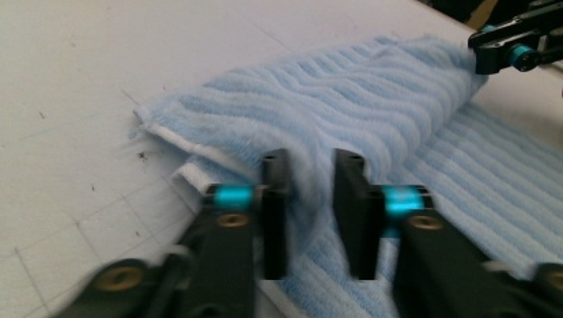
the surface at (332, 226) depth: 13.8 cm
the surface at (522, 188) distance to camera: 21.1 cm
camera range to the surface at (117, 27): 22.3 cm
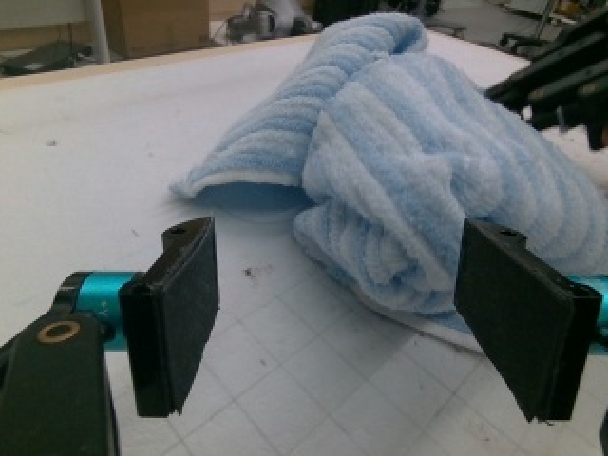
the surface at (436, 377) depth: 14.9 cm
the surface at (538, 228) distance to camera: 13.6 cm
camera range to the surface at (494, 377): 15.2 cm
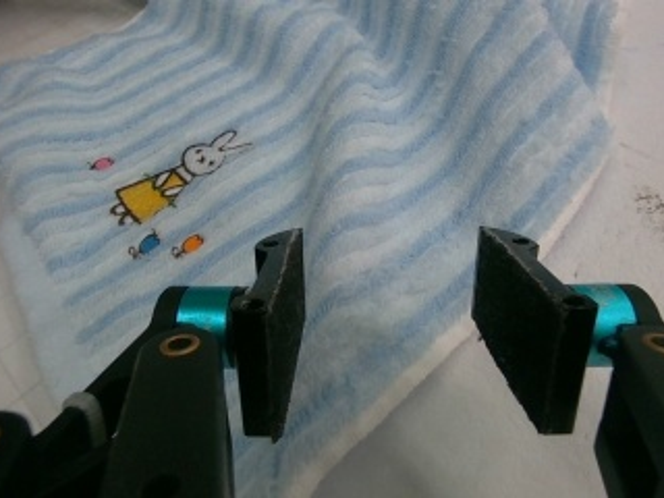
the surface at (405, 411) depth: 12.4 cm
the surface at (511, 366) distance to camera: 8.4 cm
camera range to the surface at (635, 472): 6.1 cm
